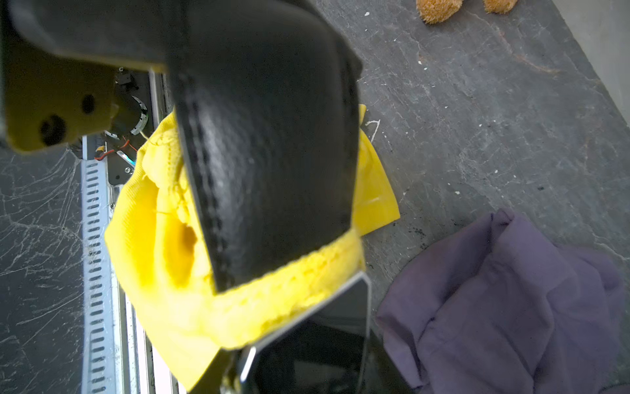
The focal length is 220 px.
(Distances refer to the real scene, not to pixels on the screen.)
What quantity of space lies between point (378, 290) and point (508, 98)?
1.173 ft

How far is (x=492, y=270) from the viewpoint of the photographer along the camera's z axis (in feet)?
0.90

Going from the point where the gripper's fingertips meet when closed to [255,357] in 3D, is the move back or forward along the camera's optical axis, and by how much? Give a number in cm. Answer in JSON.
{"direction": "back", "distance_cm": 4.2}

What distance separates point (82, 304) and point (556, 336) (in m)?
0.61

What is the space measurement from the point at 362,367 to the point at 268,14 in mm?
91

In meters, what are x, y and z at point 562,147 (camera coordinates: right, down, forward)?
(0.396, -0.071, 0.337)

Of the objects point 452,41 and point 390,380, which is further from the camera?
point 452,41

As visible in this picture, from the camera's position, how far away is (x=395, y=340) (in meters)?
0.27

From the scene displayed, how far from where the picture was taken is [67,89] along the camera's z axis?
0.201ft

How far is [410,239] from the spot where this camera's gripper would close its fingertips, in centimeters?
26.5

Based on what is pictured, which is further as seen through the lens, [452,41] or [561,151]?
[452,41]

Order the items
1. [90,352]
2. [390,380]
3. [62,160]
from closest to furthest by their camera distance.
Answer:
[390,380] → [90,352] → [62,160]

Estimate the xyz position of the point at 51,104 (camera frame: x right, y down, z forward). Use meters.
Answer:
(-0.066, -0.023, 0.058)

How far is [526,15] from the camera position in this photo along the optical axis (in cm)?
39.0

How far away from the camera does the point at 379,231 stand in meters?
0.32

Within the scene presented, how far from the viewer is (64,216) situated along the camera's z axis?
33.2cm

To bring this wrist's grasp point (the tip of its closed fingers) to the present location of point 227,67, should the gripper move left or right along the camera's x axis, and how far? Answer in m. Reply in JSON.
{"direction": "left", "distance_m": 0.016}

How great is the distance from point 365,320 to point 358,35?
0.45m

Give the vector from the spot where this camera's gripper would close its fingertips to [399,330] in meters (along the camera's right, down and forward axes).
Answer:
(0.121, 0.106, 0.184)

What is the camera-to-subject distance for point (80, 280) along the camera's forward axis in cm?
31.3

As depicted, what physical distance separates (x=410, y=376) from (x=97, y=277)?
432 millimetres

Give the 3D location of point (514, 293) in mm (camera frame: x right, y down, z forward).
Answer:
(250, 106, 261)

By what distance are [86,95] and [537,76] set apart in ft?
1.85

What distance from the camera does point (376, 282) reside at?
0.30 metres

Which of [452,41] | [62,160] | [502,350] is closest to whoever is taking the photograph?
[502,350]

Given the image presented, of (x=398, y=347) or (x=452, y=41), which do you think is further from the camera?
(x=452, y=41)

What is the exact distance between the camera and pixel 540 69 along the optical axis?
366mm
